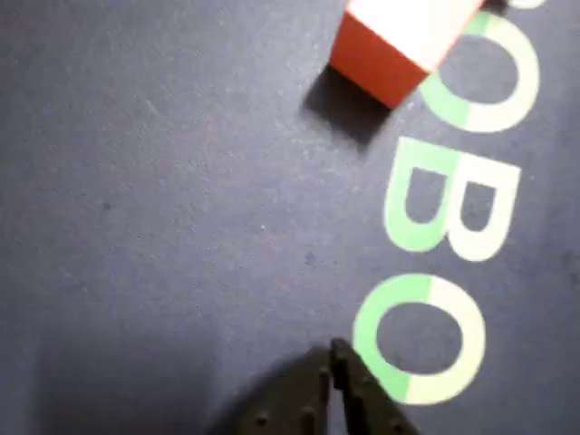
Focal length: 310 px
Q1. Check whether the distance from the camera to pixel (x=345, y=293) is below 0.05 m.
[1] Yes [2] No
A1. [2] No

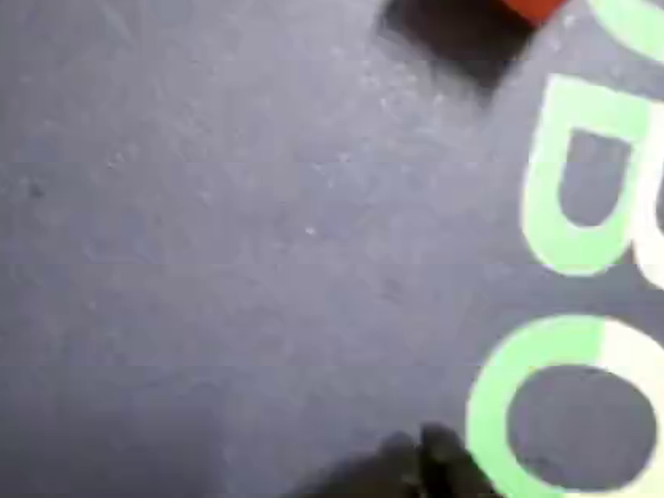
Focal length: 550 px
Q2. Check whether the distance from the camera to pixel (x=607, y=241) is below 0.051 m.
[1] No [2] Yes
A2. [1] No

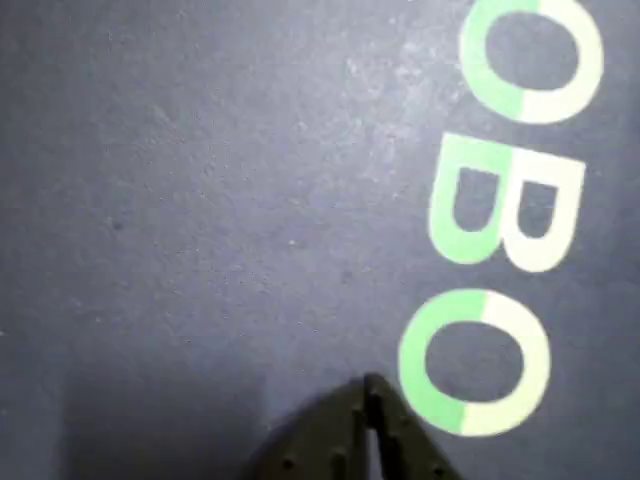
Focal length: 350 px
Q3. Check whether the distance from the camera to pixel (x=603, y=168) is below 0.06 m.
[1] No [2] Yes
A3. [1] No

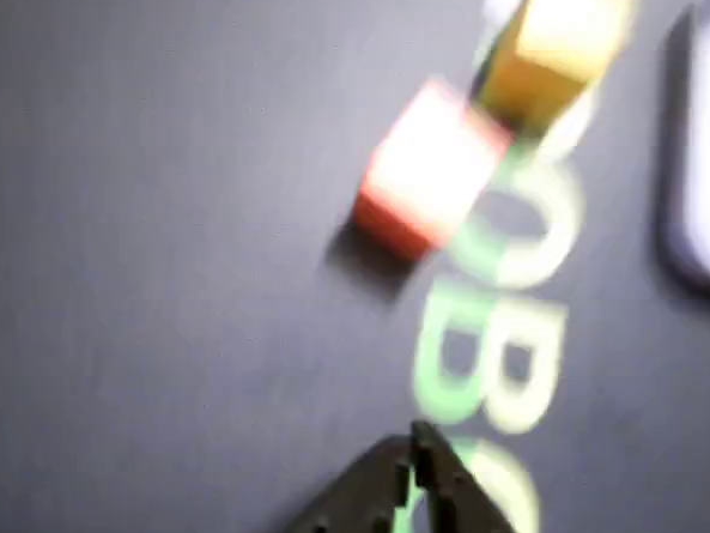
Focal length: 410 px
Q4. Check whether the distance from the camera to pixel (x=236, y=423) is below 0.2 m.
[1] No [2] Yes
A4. [2] Yes

